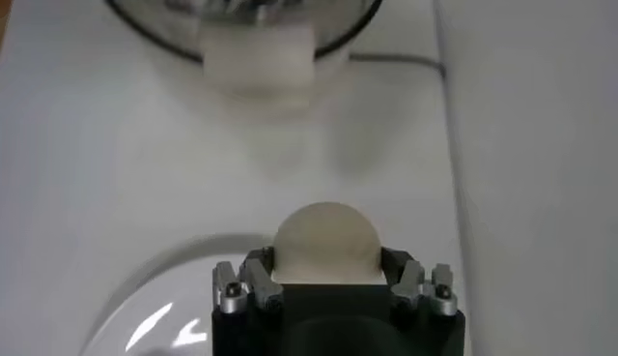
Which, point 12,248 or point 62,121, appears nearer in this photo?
point 12,248

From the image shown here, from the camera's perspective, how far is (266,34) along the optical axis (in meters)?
0.229

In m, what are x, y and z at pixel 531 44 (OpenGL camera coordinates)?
(0.230, 0.143, -0.333)

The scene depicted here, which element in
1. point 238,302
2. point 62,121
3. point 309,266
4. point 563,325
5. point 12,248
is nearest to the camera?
point 238,302

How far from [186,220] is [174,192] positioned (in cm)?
3.7

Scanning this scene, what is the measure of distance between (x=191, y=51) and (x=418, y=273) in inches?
9.43

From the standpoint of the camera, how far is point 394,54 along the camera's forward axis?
1.573ft

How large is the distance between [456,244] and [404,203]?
0.294 ft

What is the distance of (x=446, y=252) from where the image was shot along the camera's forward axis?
42.7cm

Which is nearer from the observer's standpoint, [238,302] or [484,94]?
[238,302]

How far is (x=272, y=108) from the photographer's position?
1.417 ft

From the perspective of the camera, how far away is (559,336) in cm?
30.4

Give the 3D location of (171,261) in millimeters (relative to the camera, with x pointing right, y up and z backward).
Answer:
(-165, -93, -372)

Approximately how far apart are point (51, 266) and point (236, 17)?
339 mm

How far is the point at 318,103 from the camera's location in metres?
0.444

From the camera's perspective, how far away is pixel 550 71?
31.1 cm

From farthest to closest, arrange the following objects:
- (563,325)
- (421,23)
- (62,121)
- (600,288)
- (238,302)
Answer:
1. (421,23)
2. (62,121)
3. (563,325)
4. (600,288)
5. (238,302)

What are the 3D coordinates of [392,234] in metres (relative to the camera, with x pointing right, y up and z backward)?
(0.105, -0.069, -0.421)

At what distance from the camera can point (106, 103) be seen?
0.399m

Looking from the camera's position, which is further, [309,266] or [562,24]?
[562,24]

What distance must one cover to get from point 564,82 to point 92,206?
51.3 cm

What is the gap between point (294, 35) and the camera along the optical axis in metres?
0.234

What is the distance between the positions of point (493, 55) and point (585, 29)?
0.114 meters
